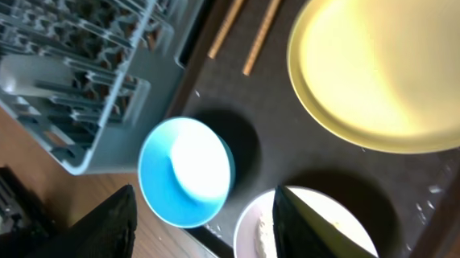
[request] how should the end effector move to reach the plate at (x=375, y=52), relative to itself
[centimetres]
[reply] 16.8 to the right, then 1.9 up, then 18.4 forward
